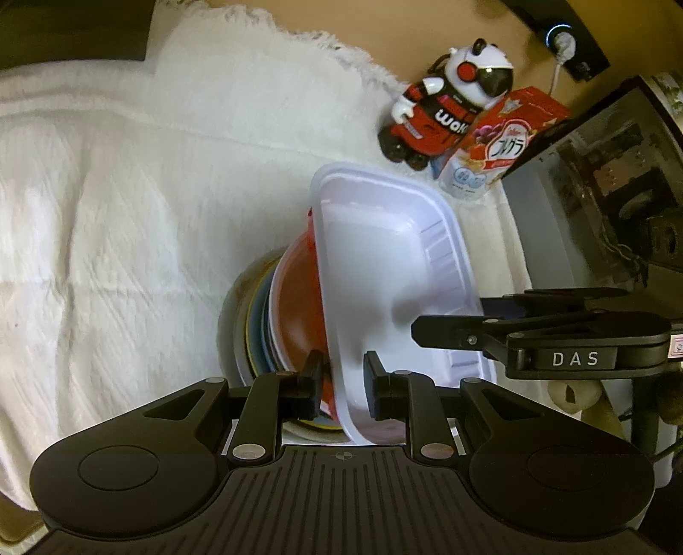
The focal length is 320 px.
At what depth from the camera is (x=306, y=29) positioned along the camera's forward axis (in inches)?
13.24

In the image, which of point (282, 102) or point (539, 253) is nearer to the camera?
point (282, 102)

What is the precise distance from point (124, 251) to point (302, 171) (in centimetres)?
22.6

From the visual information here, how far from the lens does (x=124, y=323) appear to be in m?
0.226

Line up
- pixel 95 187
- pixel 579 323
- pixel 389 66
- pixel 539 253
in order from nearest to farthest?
pixel 579 323, pixel 95 187, pixel 389 66, pixel 539 253

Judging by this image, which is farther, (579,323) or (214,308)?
(214,308)

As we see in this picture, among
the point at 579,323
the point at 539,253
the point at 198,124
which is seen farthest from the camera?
the point at 539,253

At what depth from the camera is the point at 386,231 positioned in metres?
0.211

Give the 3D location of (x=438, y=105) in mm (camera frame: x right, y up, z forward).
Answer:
(129, 233, 362)

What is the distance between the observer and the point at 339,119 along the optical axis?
0.410m

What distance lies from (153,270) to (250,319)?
12.2 centimetres

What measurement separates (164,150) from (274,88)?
0.159 metres

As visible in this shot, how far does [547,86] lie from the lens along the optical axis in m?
0.408

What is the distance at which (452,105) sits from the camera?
13.98 inches

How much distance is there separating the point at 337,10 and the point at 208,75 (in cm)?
19.3

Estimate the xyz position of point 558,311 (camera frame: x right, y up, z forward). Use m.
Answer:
(0.143, -0.020, 0.173)

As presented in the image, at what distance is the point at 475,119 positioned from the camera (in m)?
0.370

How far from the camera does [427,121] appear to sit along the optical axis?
0.382 m

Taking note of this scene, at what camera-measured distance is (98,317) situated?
0.699ft

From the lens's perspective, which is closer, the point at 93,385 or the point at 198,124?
the point at 93,385

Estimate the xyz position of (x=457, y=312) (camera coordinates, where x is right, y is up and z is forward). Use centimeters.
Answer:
(7.9, -2.1, 20.4)

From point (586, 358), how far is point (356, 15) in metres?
0.457

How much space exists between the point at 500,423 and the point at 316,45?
18.19 inches
